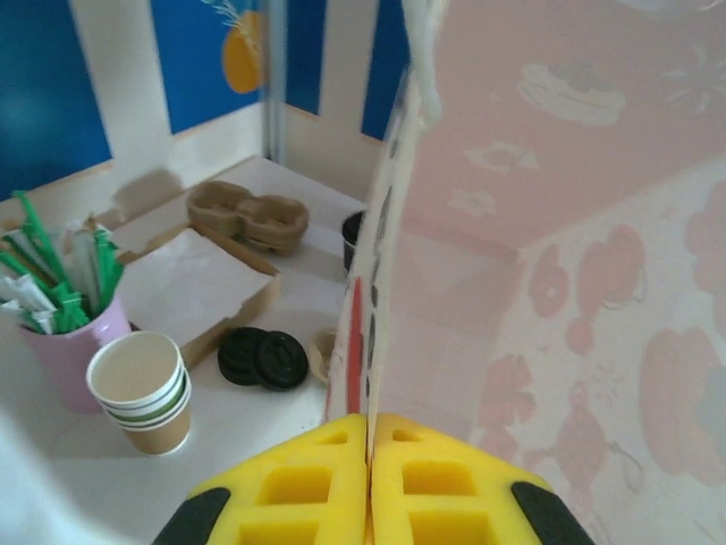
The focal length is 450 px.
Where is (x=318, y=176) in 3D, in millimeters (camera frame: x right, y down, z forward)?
(-113, -236, 1106)

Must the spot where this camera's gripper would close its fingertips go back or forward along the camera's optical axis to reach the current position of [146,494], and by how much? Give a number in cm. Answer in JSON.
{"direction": "forward", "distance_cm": 41.0}

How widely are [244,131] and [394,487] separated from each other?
1.068 meters

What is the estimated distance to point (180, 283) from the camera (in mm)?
711

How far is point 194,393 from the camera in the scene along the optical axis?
60.6cm

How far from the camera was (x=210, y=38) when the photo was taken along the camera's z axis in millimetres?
834

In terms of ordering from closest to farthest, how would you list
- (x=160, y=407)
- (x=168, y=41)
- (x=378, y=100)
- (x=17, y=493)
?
(x=160, y=407)
(x=17, y=493)
(x=168, y=41)
(x=378, y=100)

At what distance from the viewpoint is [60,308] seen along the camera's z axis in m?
0.436

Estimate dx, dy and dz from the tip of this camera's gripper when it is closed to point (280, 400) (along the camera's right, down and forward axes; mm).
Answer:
(-116, 142, 522)

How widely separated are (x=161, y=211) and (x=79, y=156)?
0.185 m

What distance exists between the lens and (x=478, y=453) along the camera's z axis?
7.3cm

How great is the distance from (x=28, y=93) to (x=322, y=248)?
1.656ft

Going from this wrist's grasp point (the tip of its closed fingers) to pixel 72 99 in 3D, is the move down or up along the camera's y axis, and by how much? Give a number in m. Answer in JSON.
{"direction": "up", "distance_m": 0.297}

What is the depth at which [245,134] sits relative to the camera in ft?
3.404

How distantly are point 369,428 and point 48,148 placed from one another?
795mm

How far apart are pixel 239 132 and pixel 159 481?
759 mm

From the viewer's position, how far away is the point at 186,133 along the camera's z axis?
890 mm

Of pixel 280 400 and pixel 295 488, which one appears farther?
pixel 280 400

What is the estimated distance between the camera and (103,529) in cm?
47.3

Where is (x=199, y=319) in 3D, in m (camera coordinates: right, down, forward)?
(-0.244, 0.070, 0.658)

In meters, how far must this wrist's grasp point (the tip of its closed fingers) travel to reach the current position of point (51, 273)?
0.518

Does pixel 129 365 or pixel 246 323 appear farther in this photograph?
pixel 246 323

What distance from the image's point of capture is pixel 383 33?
0.840 m

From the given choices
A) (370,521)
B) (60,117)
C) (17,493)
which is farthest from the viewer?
(60,117)

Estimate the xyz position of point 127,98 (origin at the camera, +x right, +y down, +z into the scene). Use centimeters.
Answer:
(-40.0, -29.4, 74.9)

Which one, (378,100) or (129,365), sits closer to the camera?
(129,365)

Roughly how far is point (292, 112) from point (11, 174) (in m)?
0.578
